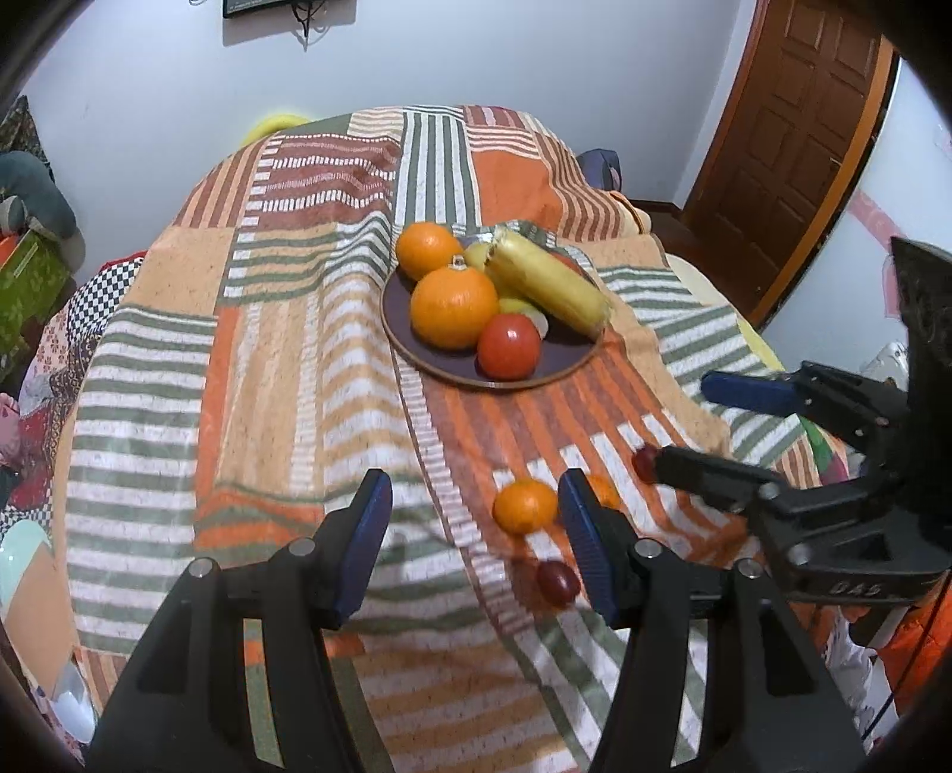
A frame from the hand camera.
the red tomato at <510, 345> width, estimated (m) = 0.044
the striped blanket at <243, 393> camera distance (m) = 0.233
depth order the dark plate vs the red tomato at <510, 345> - farther = dark plate
